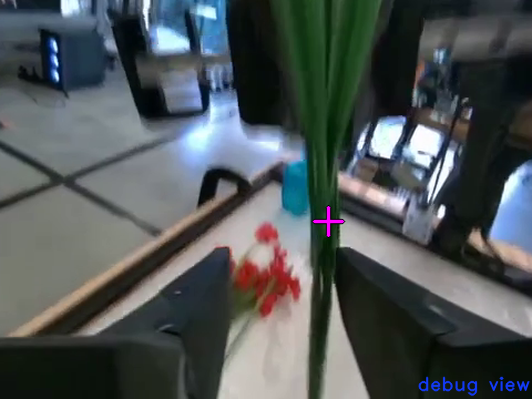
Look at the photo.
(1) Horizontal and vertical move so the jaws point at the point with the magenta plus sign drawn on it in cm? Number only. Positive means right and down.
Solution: 1.1, -1.7
